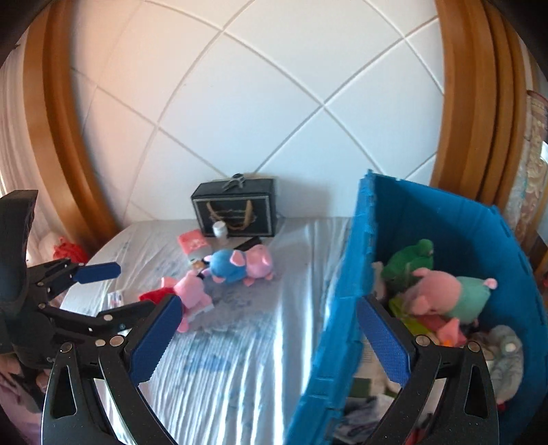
Point column 305, row 327 or point column 347, row 161, farther from camera?
Answer: point column 347, row 161
Point column 210, row 177 or point column 340, row 63, farther from camera?
Answer: point column 210, row 177
What distance separates point column 189, row 360 from the camera? (in cm) Just the number.
Answer: 41.9
Find the depth of point column 377, row 277. (in cm) Just the number.
Answer: 39.9
I want to know how far point column 209, row 376 is from the camera. (in cm) Just the number.
Answer: 38.9
Distance between point column 347, row 161 and point column 305, row 327 please
(in cm) Just the number.
Answer: 54.9
